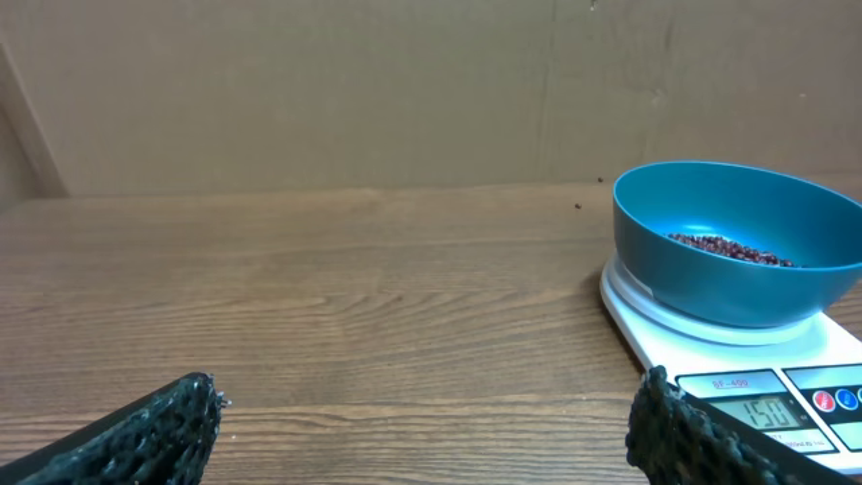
### Measure how far the scale seen at [754, 398] is from the gripper's fingertips. I need it in cm. Roughly is fine. Don't use digits.
twenty-seven centimetres

### How much approach distance remains between the fingertips and the bowl seen at [734, 243]? I need it in cm. Roughly is fine. Don't use digits.
twenty-seven centimetres

### Quick one: lateral offset from the jaws to the bowl seen at [734, 243]? I need it in cm. Roughly is fine. Don't use digits.
twenty-six centimetres to the right

